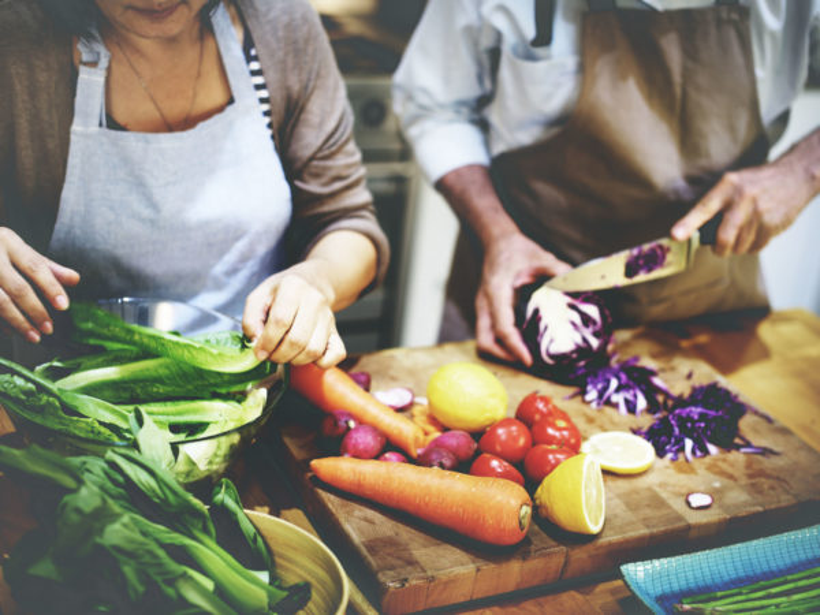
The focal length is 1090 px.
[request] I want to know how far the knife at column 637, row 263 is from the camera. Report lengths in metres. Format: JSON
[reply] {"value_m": 1.121}
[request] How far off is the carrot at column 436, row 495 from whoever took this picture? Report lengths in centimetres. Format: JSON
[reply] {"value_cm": 88.3}
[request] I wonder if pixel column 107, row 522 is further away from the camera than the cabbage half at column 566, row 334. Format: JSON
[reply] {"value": false}
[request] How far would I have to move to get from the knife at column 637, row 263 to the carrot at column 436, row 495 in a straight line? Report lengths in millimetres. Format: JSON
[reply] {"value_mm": 375}
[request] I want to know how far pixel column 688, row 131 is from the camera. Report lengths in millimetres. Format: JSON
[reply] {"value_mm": 1162}
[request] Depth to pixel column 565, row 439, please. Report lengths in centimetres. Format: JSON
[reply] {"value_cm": 95.6}
